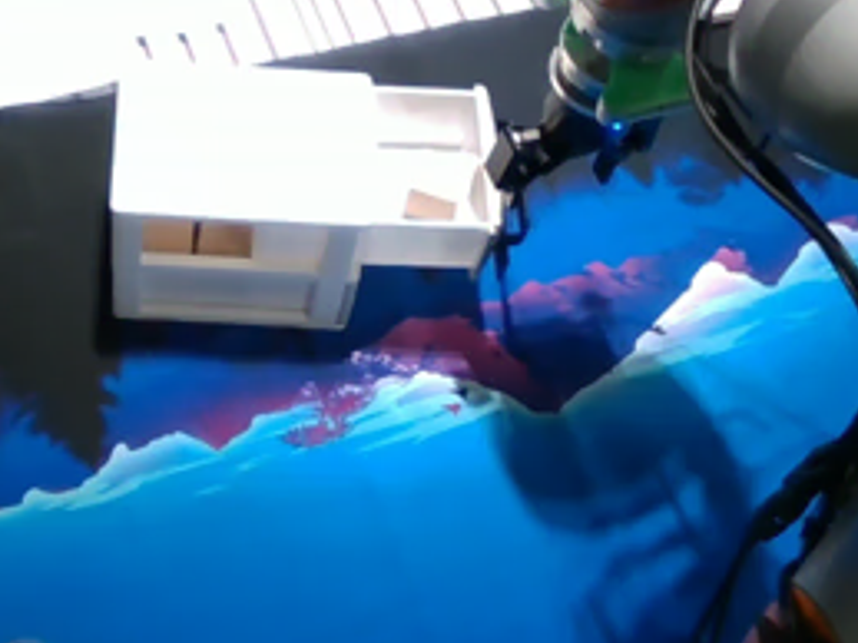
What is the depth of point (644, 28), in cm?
107.1
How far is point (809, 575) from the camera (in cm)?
94.8
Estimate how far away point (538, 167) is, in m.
1.270
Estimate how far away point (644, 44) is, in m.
1.089
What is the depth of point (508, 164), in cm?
125.0
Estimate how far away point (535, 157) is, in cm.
127.3
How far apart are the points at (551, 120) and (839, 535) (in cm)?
44.8
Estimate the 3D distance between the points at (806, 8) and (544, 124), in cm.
39.8
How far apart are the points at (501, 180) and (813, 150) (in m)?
0.419
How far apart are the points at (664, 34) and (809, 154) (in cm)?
22.9
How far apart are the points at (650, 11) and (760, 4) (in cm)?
17.6
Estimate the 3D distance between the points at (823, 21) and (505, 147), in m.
0.433
